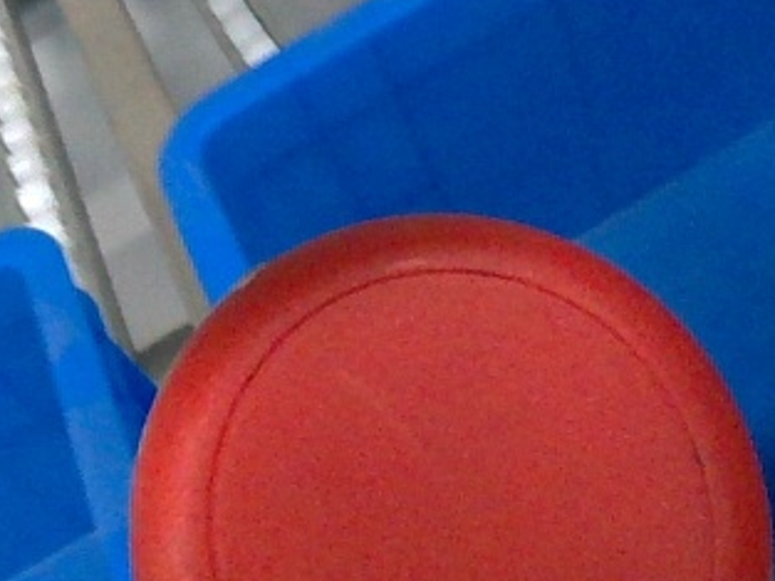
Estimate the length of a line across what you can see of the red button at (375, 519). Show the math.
True span: about 4.1 cm
Edge pixels: (132, 519), (771, 519)
Span in pixels = 771 - 132 = 639 px
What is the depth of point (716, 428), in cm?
6.1
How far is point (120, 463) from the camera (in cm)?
24.9
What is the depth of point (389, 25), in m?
0.311
